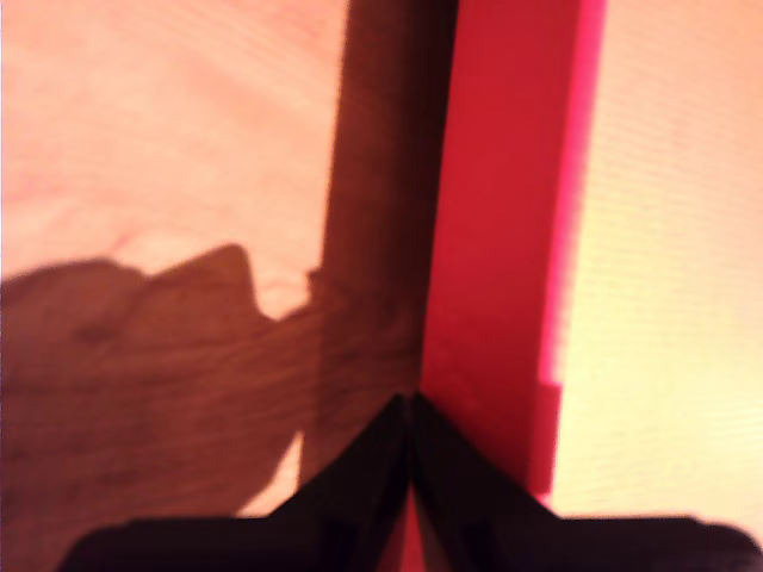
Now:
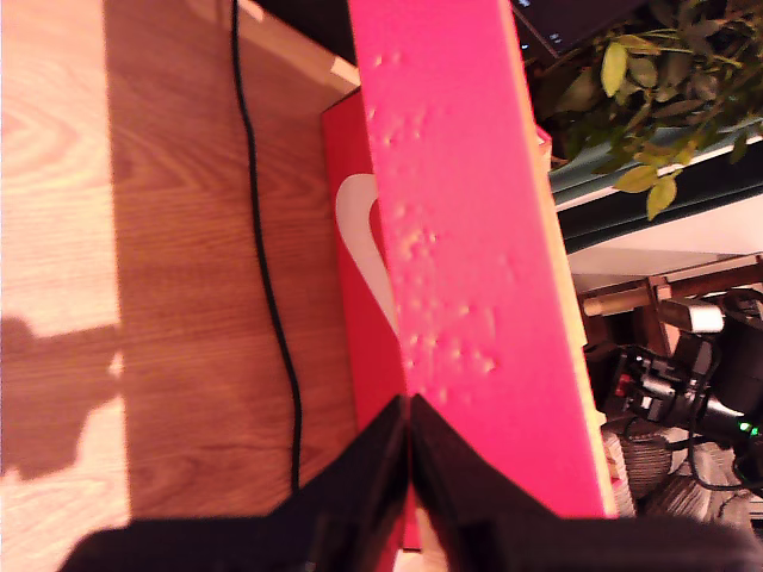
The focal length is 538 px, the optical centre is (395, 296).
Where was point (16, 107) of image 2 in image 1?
out of view
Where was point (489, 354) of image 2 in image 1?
moved
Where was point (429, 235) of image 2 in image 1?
moved
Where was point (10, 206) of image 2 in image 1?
out of view
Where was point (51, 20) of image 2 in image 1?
out of view
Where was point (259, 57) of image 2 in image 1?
out of view
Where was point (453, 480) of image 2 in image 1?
on the gripper
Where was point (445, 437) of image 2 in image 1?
on the gripper
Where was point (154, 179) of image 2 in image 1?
out of view
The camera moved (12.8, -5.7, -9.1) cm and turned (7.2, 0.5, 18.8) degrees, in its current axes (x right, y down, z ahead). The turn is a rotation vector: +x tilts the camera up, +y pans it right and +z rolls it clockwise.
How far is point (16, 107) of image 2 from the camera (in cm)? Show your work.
Same point in image 1: out of view, so can't triangulate
Estimated depth ≈ 26.3 cm
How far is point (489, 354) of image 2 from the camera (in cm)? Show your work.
Same point in image 1: it moved, so can't triangulate
Estimated depth ≈ 12.7 cm
